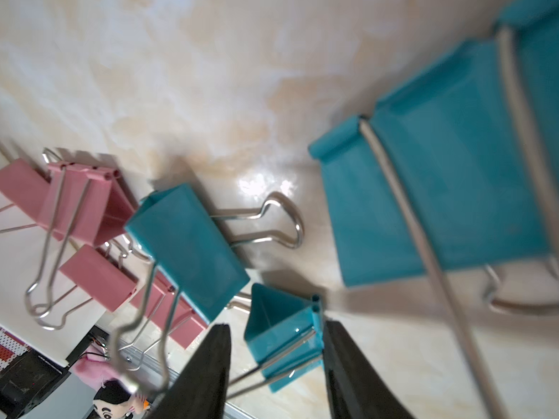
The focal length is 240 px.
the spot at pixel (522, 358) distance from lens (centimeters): 7.8
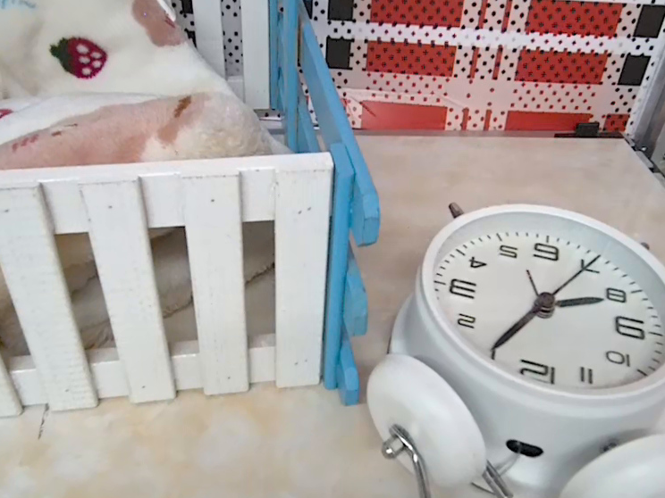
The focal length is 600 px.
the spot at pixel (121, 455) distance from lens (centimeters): 23.1
